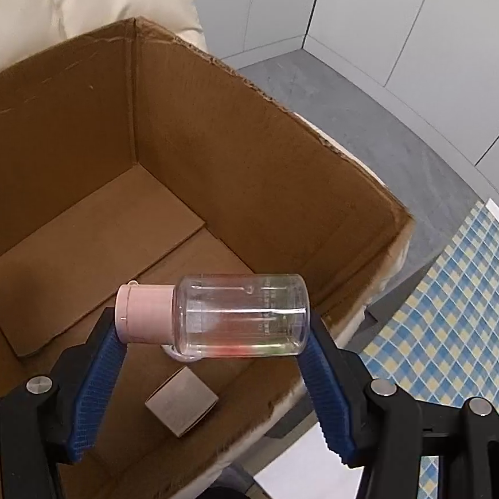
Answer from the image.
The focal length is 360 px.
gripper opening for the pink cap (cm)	1.8
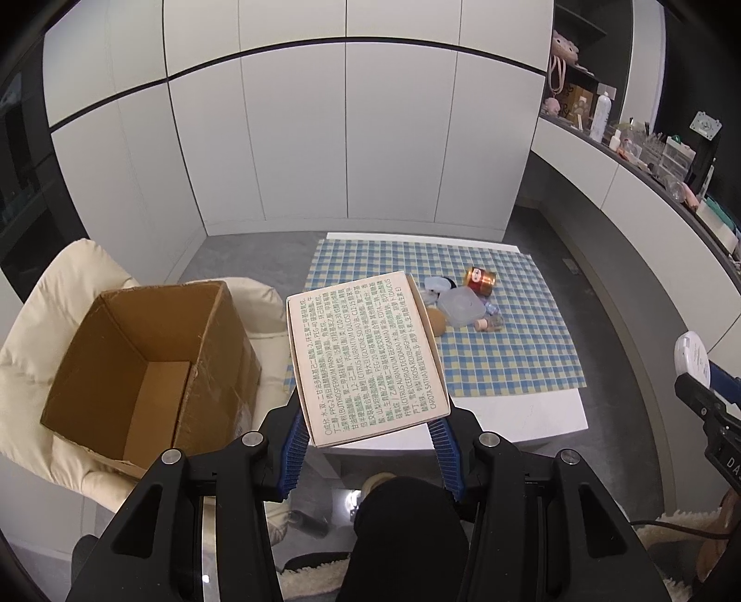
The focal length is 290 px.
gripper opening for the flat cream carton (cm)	4.5
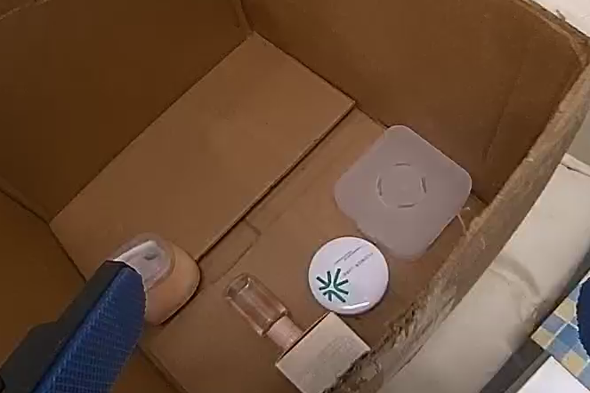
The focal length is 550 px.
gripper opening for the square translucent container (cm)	8.2
